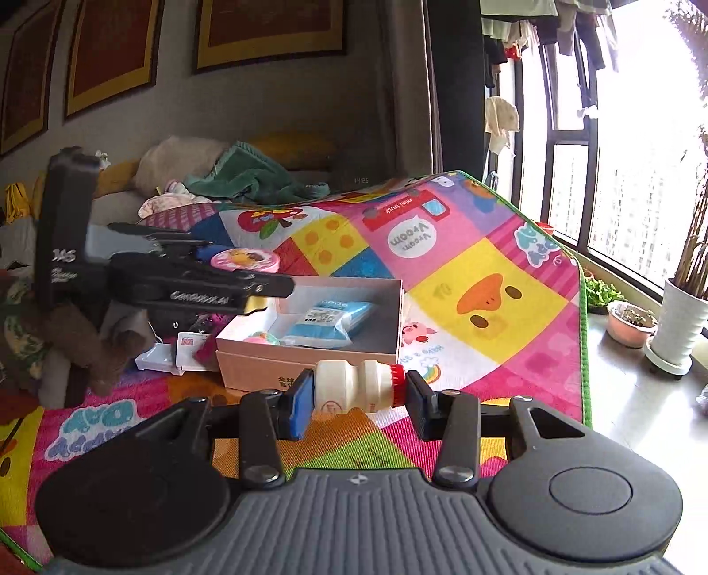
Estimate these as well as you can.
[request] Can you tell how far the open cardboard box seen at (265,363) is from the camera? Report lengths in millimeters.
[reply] 334
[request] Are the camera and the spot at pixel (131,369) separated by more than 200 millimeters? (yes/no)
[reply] Yes
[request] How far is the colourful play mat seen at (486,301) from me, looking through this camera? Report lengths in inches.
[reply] 20.2
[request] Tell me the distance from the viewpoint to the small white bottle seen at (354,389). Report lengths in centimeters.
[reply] 13.2
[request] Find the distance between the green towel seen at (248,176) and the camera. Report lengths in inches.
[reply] 39.3
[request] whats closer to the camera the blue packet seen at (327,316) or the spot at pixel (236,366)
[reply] spot at pixel (236,366)
